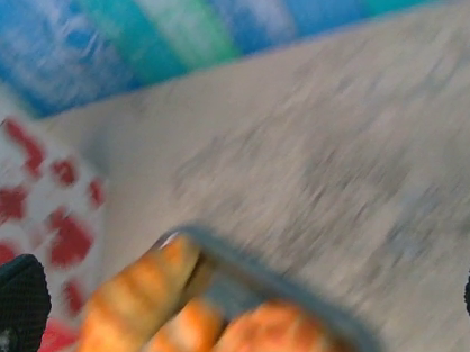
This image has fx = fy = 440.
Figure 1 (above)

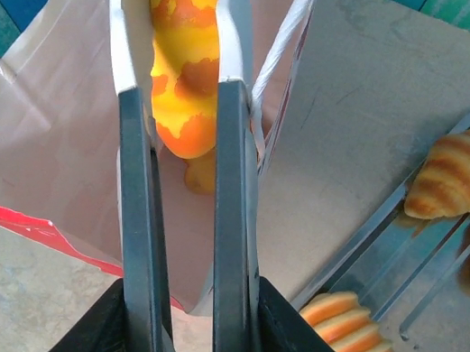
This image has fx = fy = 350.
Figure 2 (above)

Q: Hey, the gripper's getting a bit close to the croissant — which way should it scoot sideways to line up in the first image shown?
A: left
